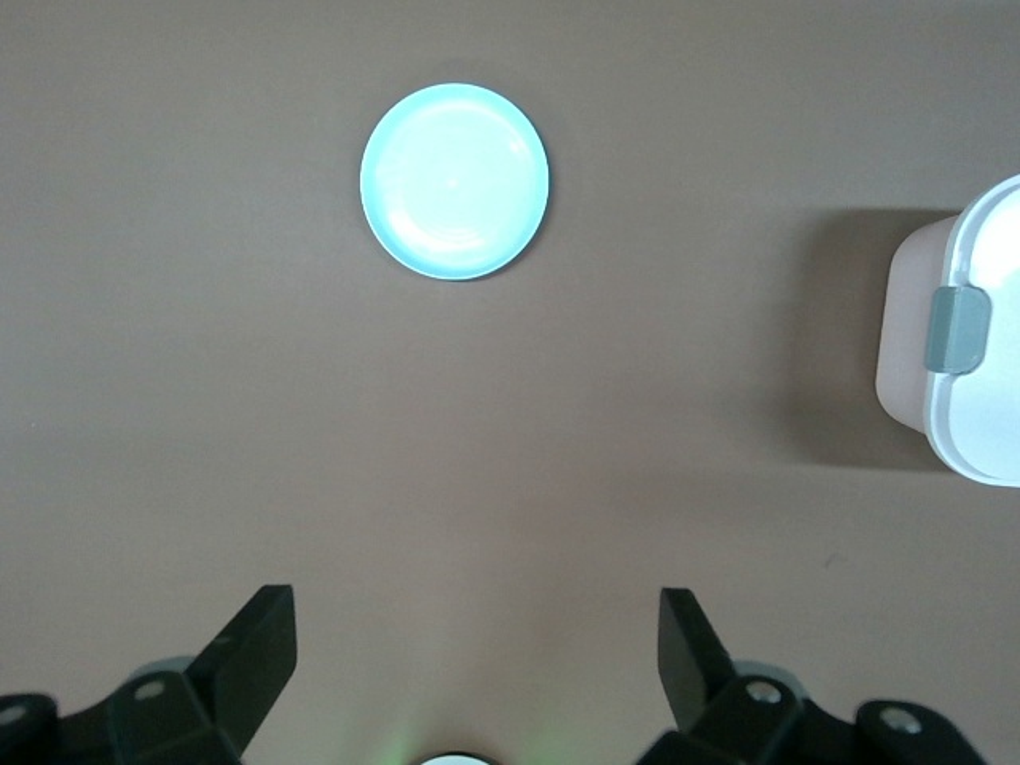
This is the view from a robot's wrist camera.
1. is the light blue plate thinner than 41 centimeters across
Yes.
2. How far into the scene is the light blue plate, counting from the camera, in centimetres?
60.6
